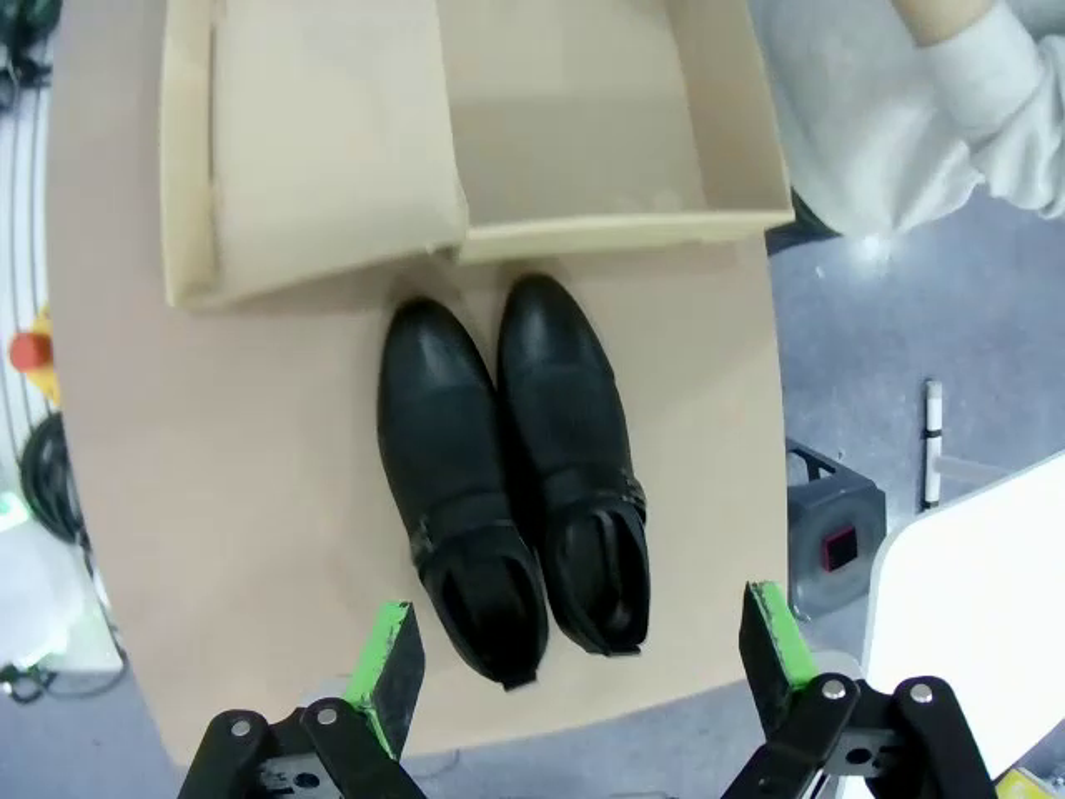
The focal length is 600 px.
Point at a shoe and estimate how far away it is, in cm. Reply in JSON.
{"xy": [438, 408], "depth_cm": 38.8}
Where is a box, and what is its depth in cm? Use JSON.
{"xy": [341, 133], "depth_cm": 32.6}
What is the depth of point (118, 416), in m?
0.396
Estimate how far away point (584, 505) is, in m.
0.362
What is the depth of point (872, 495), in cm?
107.1
